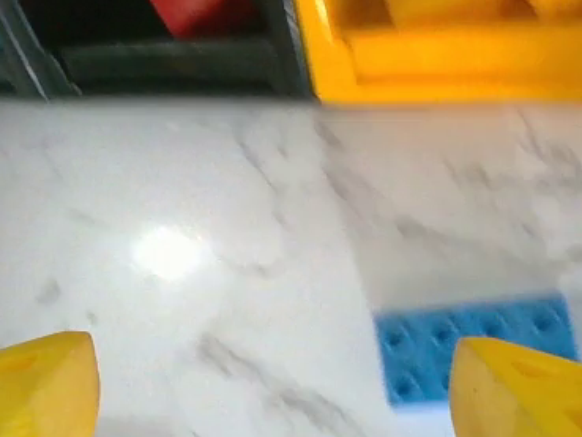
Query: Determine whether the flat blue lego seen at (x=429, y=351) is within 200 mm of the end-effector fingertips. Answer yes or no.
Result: yes
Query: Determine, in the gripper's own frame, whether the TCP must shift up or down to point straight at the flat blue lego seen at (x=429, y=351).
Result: down
